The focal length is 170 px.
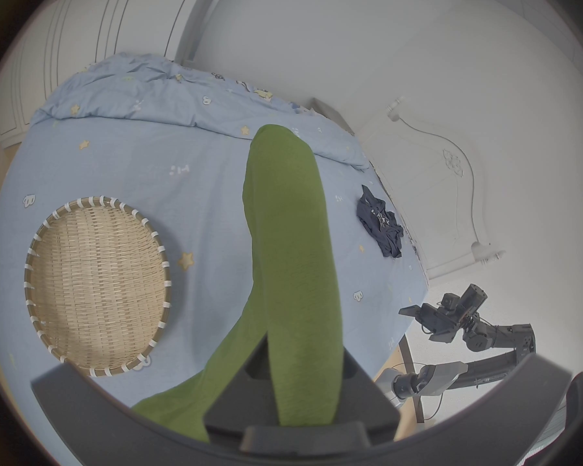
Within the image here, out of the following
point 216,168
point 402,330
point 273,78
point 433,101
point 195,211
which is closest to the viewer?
point 195,211

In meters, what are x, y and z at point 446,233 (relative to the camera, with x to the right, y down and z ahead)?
(1.073, 0.014, 0.899)

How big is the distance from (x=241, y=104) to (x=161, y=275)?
645mm

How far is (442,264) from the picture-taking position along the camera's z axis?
922 mm

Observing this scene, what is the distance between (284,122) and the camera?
0.63m

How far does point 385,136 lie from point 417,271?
111.0cm

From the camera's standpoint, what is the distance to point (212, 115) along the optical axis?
0.46 metres

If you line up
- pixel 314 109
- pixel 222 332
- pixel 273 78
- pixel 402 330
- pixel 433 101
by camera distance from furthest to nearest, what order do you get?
pixel 314 109 → pixel 273 78 → pixel 433 101 → pixel 402 330 → pixel 222 332

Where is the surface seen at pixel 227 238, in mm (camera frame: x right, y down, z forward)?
(-144, 12, 367)

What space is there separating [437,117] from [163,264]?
5.505 ft

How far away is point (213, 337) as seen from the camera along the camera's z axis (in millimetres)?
267

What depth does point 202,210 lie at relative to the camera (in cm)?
35.7

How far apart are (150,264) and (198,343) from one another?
0.16m

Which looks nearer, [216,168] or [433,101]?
[216,168]

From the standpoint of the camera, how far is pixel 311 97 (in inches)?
54.59

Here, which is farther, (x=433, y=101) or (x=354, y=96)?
(x=354, y=96)

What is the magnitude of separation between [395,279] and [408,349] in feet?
3.56

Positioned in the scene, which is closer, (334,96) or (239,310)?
(239,310)

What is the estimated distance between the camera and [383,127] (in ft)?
3.84

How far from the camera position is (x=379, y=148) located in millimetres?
1235

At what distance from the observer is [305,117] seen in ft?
2.47

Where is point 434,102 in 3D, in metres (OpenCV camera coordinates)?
(1.094, -1.005, 0.810)

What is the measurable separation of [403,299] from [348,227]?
468 millimetres
